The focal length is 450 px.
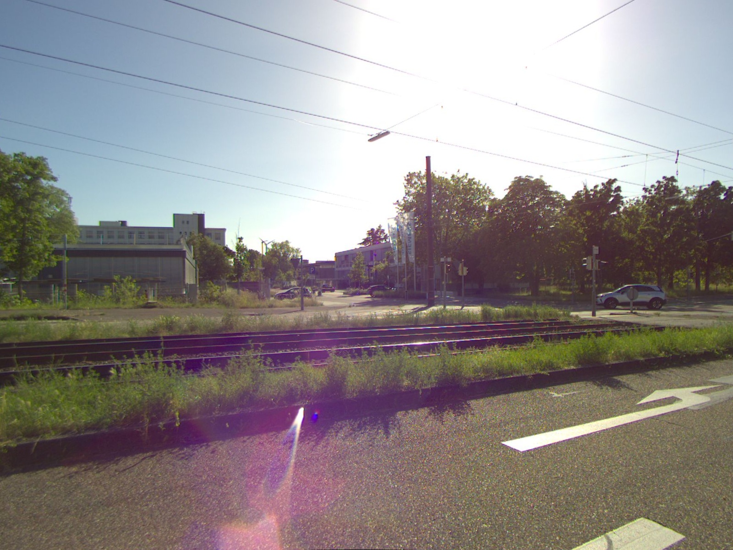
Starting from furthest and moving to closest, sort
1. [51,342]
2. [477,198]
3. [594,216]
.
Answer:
[477,198] → [594,216] → [51,342]

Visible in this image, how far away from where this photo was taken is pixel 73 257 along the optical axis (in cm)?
4096

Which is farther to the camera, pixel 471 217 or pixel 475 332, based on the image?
pixel 471 217

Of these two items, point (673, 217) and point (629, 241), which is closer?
point (629, 241)

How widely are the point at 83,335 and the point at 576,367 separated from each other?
1031cm

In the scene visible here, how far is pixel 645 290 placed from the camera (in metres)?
29.9

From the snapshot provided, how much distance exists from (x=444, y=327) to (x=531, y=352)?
24.7ft

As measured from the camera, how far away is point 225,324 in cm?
1244

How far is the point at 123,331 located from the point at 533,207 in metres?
43.1

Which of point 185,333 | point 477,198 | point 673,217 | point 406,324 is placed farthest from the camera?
point 477,198

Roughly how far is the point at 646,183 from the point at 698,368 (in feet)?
181

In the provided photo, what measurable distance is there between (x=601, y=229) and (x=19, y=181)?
46.5 meters

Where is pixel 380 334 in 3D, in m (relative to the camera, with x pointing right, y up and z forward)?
(0.36, -1.51, 11.80)

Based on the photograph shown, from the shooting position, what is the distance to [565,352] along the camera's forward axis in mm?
7679

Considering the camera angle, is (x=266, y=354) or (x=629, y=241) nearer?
(x=266, y=354)

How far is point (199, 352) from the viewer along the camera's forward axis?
8594 millimetres

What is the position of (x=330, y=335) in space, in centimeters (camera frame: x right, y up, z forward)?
(-87, -143, 1103)

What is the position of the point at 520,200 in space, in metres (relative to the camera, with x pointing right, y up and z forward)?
(16.14, 7.51, 47.53)

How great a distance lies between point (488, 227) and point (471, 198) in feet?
45.7

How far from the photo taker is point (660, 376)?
7.10 metres

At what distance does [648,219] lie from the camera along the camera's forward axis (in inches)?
2048

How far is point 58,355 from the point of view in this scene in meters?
8.18

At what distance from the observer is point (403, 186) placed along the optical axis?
224 feet
